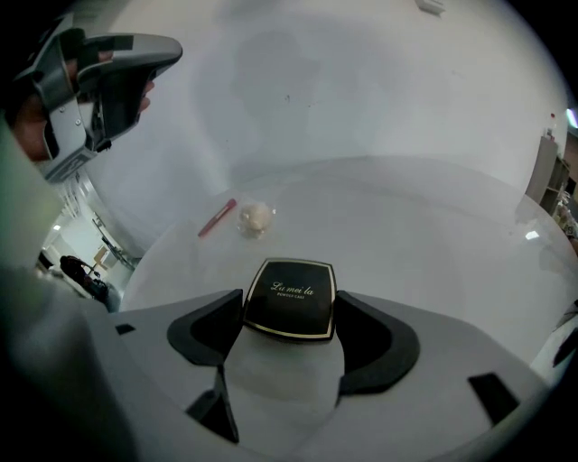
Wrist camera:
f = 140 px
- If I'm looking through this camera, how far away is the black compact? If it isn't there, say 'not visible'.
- Somewhere near 10.0 centimeters.
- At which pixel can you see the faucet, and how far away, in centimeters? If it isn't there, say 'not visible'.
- not visible
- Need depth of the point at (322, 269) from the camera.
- I'd say 11.6 centimeters.
